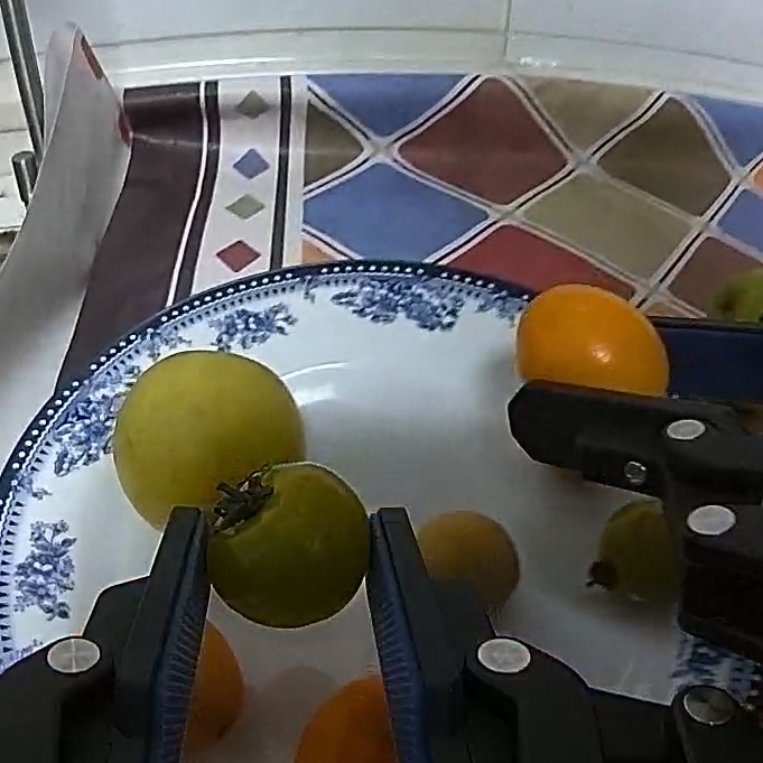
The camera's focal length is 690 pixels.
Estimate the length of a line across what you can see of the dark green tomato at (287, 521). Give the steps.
Real span ≈ 2.8 cm
Edges: (287, 463), (287, 627)
Apparent span = 627 − 463 = 164 px
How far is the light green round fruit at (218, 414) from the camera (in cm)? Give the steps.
Real span ≈ 4.6 cm
Edges: (116, 467), (282, 382)
Apparent span = √((282 − 116)² + (467 − 382)²) = 186 px
Distance from the camera = focal length × real span / apparent span = 690 × 4.6 / 186 = 17.1 cm
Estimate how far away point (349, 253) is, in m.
0.280
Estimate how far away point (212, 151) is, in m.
0.333
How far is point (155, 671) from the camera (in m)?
0.074
